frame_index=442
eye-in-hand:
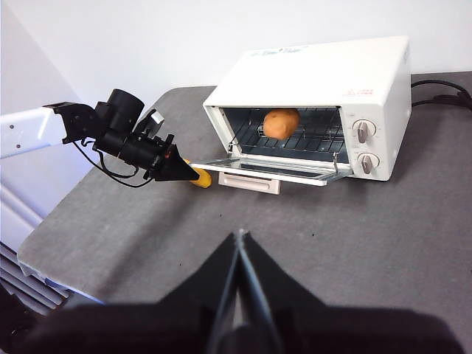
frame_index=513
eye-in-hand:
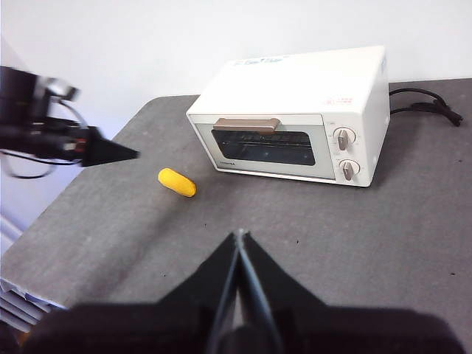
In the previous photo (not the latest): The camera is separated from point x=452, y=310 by 18.3 in.
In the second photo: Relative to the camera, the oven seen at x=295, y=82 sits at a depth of 25.3 in.
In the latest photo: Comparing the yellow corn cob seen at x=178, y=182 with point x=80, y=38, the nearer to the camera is the yellow corn cob seen at x=178, y=182.
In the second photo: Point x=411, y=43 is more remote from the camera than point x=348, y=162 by 7.5 in.
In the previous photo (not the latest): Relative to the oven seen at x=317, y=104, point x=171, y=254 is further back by 5.7 in.
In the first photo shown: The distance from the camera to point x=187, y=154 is 37.1 in.
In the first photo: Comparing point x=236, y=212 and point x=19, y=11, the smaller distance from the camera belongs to point x=236, y=212.
